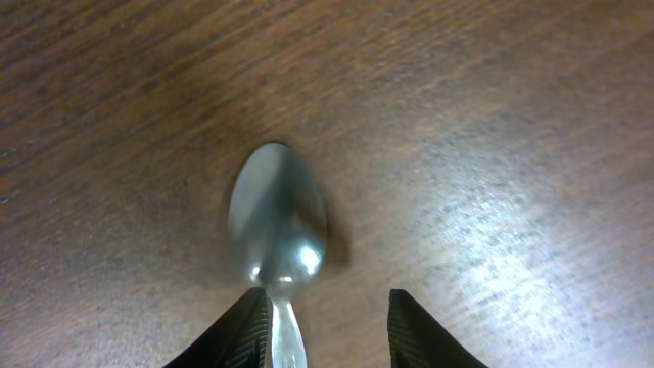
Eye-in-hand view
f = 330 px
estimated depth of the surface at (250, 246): 10 centimetres
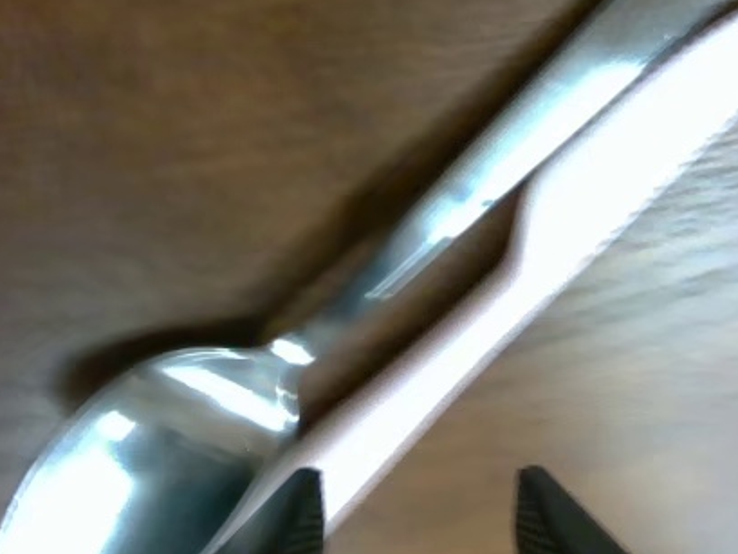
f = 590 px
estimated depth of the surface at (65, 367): 12 centimetres
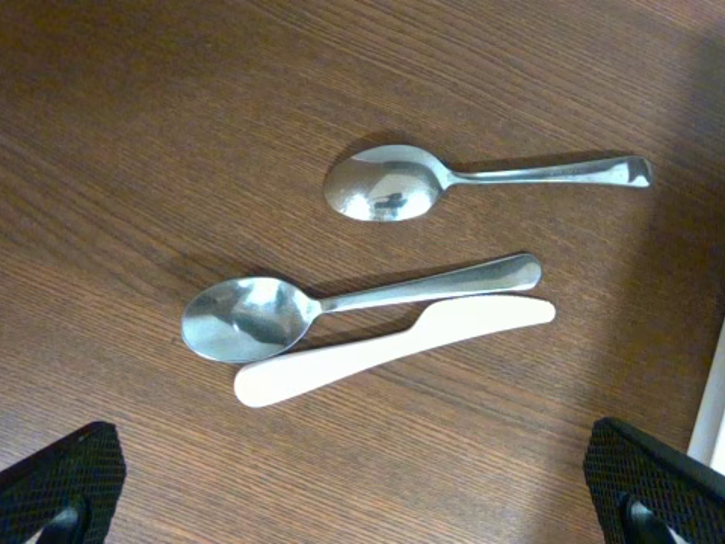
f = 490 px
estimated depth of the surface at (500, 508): 25 centimetres
